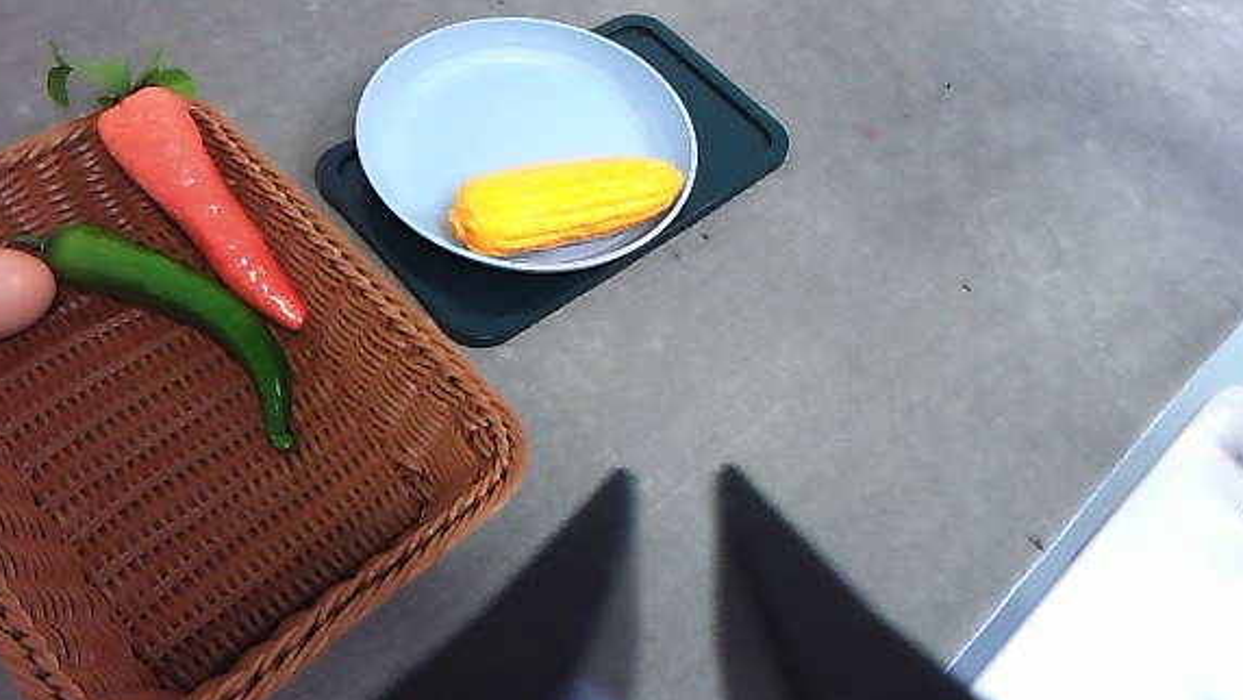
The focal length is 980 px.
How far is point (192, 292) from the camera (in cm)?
46.8
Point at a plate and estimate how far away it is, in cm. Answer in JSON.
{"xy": [485, 81], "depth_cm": 64.1}
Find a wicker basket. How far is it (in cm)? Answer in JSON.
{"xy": [140, 540], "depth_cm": 42.5}
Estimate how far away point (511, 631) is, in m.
0.083
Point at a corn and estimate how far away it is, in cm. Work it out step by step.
Position in the image: (568, 201)
Edges: (449, 224), (682, 180)
Span in pixels = √((682 − 449)² + (224 − 180)²) = 237 px
True span ≈ 13.6 cm
Depth = focal length × true span / span in pixels = 980 × 13.6 / 237 = 56.2 cm
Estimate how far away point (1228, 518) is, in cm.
54.2
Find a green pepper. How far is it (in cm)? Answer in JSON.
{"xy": [181, 305], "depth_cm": 46.8}
